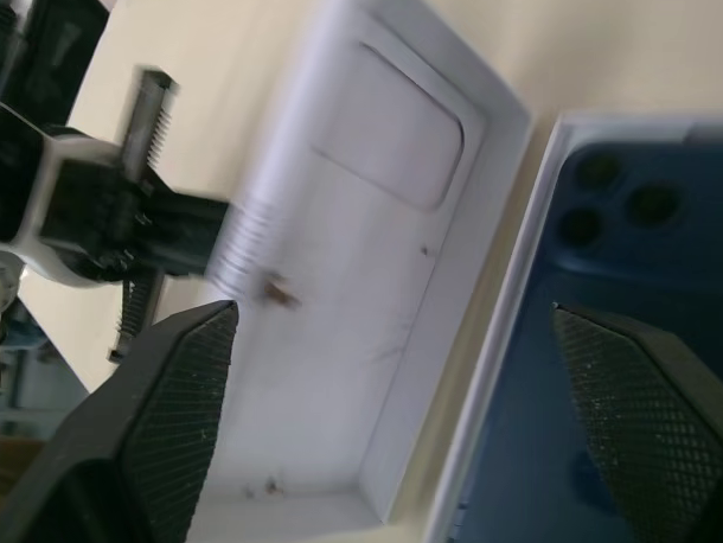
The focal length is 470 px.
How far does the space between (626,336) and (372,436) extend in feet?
0.449

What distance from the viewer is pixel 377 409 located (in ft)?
0.633

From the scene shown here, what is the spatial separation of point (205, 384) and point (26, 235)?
0.434ft

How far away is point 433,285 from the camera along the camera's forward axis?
0.196m

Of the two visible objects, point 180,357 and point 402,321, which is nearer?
point 180,357

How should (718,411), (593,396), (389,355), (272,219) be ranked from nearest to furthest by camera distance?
1. (718,411)
2. (593,396)
3. (272,219)
4. (389,355)

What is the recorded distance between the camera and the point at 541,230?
0.536ft

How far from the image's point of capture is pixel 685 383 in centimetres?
6.7

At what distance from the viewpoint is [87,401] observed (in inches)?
2.47

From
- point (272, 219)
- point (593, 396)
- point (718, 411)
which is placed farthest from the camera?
point (272, 219)

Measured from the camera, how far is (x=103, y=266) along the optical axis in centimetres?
18.1

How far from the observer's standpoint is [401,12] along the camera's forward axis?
142 millimetres

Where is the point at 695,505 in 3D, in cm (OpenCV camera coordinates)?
(4.4, 3.1, 6.2)

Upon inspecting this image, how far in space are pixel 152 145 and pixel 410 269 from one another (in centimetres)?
11.1

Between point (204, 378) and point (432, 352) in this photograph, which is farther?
point (432, 352)

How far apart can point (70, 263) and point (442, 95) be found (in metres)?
0.158

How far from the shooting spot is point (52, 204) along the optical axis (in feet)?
0.532

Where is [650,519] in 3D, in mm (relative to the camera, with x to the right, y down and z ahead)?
(44, 38, 70)

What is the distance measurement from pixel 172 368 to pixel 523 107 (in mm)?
169

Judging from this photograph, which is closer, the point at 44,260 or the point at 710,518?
the point at 710,518

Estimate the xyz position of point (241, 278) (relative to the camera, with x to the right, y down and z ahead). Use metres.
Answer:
(-0.035, 0.002, 0.135)

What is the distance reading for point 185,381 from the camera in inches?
2.80
